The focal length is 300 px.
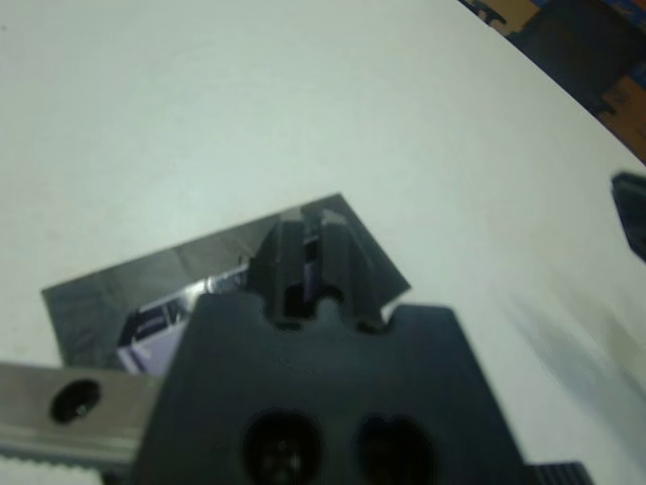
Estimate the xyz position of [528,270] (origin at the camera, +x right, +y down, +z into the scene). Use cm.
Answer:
(13.6, 1.6, 18.1)

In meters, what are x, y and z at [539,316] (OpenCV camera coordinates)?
(0.129, 0.040, 0.163)

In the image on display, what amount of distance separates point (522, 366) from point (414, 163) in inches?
5.13

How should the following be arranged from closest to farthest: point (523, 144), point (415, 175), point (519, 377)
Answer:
point (519, 377), point (415, 175), point (523, 144)

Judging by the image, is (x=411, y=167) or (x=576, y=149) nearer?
(x=411, y=167)

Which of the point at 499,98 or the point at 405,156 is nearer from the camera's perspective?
the point at 405,156

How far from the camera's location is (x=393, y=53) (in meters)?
0.28

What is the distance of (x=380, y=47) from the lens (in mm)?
279

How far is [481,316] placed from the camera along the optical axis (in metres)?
0.15

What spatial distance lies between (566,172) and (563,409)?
23.4cm

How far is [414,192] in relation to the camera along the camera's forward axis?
18.3 cm

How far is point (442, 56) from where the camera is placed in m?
0.32

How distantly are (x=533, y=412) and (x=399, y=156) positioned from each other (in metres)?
0.15

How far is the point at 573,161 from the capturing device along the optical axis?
0.968 feet

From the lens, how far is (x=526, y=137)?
0.28m

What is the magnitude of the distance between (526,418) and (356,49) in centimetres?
28.6

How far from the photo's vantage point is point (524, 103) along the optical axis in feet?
1.08

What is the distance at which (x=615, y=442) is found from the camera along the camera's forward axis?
0.14 meters

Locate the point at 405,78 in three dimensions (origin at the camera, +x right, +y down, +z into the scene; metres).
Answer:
(0.088, -0.146, 0.262)

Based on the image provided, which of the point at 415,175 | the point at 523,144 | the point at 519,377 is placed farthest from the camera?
the point at 523,144

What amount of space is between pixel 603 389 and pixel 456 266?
3.89 inches

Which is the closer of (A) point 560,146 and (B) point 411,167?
(B) point 411,167

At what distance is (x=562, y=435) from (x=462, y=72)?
1.089 ft
